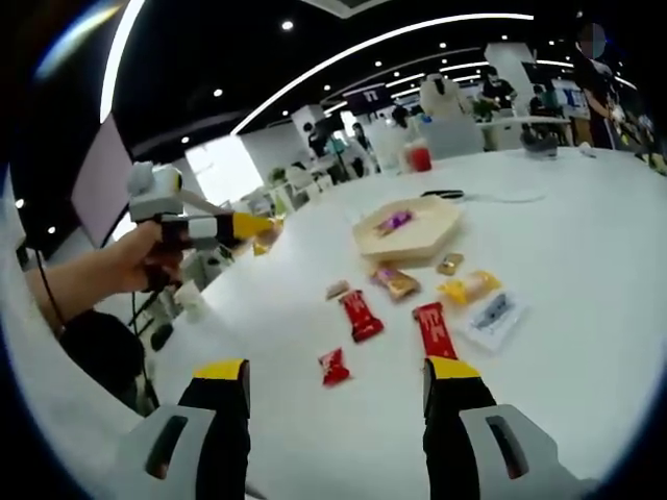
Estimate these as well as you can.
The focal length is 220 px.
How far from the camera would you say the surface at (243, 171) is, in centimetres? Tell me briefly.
The camera is separated from the surface at (243, 171) by 472.8 centimetres.

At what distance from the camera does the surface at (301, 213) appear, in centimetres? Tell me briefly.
The camera is separated from the surface at (301, 213) by 94.5 centimetres.

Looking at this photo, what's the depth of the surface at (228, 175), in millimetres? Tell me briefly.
The distance from the camera to the surface at (228, 175) is 4480 millimetres.

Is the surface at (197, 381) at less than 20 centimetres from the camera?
Yes.

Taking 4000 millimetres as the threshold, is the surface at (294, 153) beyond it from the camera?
Yes.

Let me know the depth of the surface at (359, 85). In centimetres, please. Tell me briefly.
The camera is separated from the surface at (359, 85) by 438.5 centimetres.

